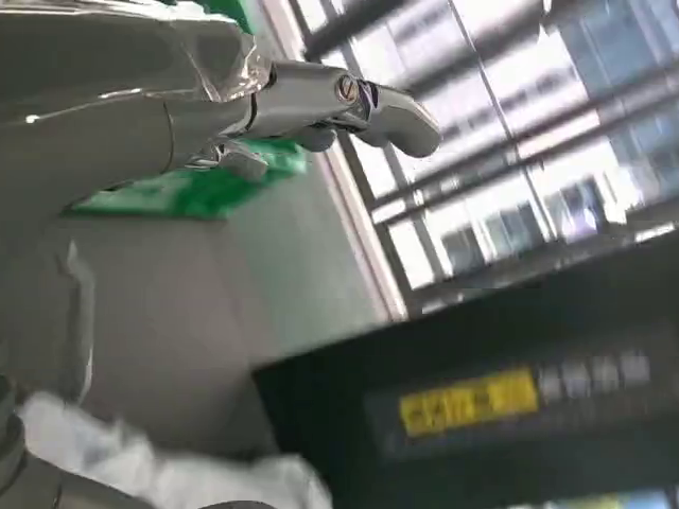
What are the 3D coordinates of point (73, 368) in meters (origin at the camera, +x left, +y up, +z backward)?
(0.159, -0.068, -0.264)

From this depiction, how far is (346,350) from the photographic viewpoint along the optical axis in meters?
0.360

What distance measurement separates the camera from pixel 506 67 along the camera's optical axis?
2.377m

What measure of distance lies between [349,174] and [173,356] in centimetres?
227.2

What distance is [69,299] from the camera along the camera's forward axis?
27.9cm

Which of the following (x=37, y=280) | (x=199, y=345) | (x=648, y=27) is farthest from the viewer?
(x=648, y=27)

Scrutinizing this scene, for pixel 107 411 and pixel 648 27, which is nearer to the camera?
pixel 107 411

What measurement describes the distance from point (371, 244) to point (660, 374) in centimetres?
222.7

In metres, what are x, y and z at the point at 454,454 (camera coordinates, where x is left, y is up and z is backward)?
(-0.082, -0.143, -0.325)

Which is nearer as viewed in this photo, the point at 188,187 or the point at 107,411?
the point at 107,411

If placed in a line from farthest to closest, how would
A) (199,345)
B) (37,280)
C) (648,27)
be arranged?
1. (648,27)
2. (199,345)
3. (37,280)

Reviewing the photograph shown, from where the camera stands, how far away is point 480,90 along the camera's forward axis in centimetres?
243.2

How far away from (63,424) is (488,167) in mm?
2424

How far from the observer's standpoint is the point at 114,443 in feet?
0.864

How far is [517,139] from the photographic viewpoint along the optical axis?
7.577 ft

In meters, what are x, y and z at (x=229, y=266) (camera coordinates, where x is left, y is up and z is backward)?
(0.110, -0.012, -0.454)

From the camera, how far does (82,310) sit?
11.21 inches

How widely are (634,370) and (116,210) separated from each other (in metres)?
0.373

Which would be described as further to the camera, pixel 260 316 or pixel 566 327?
pixel 260 316

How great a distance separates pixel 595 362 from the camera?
0.287 m

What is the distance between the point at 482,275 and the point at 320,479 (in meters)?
2.195

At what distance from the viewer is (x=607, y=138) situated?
7.396 feet

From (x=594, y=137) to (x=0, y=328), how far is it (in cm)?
256.2
